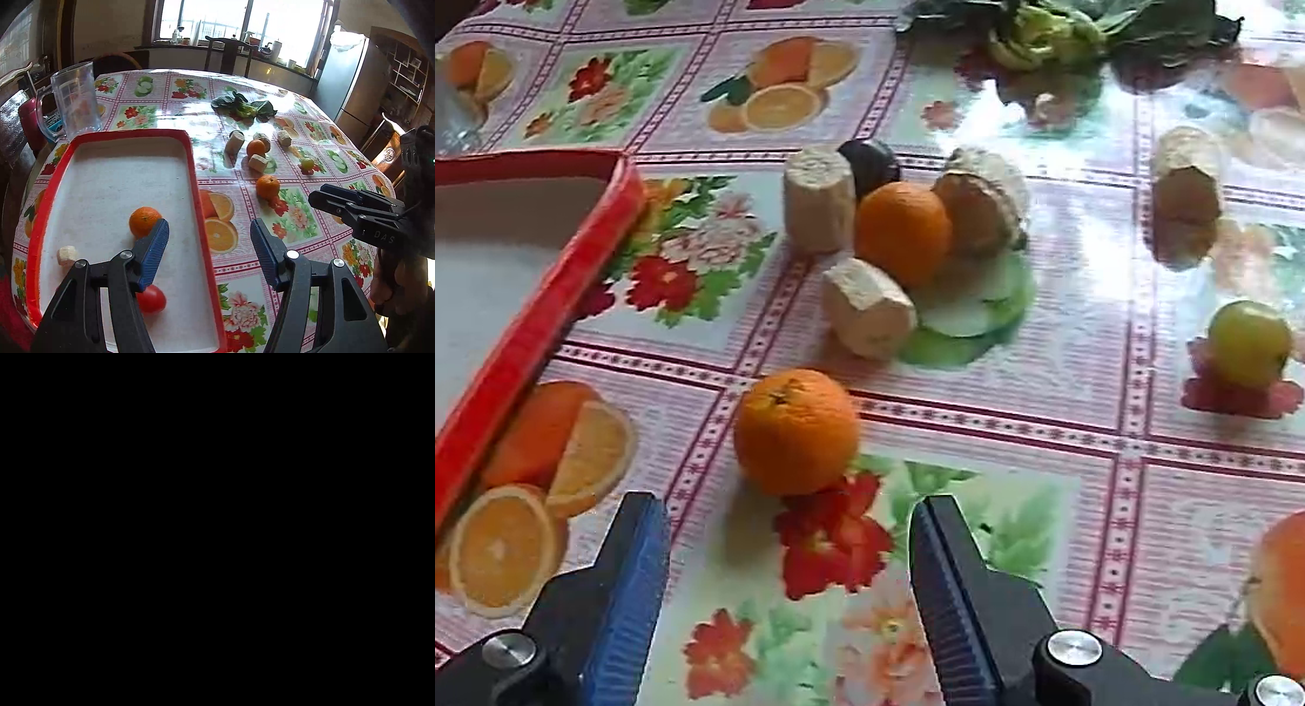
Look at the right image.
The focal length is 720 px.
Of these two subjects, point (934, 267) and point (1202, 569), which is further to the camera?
point (934, 267)

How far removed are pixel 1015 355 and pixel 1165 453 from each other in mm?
57

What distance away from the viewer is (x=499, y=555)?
0.649ft

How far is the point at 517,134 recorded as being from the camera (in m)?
0.39

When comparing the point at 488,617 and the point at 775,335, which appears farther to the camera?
the point at 775,335

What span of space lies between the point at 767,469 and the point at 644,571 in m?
0.09

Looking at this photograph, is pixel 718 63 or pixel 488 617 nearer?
pixel 488 617

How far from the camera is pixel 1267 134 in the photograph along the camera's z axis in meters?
0.27

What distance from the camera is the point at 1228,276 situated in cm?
22.9

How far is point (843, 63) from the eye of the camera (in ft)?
1.18

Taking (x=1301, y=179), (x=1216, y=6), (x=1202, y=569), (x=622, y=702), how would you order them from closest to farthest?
(x=622, y=702)
(x=1202, y=569)
(x=1301, y=179)
(x=1216, y=6)

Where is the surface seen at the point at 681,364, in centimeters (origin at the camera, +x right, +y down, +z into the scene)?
(-6.4, 0.4, 24.1)

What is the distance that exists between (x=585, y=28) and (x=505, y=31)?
2.48 inches

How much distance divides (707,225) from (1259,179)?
0.23 m

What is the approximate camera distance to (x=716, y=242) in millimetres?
281

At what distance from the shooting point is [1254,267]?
0.23 meters

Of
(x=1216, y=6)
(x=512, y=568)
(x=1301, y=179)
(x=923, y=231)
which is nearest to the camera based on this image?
(x=512, y=568)

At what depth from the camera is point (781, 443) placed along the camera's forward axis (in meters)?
0.19

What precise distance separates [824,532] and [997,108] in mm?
211

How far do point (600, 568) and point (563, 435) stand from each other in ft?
0.49

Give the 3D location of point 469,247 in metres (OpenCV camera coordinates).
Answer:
(-0.193, -0.051, 0.309)

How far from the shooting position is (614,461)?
0.713 feet

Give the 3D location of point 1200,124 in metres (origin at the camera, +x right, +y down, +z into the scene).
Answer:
(0.148, -0.098, 0.284)
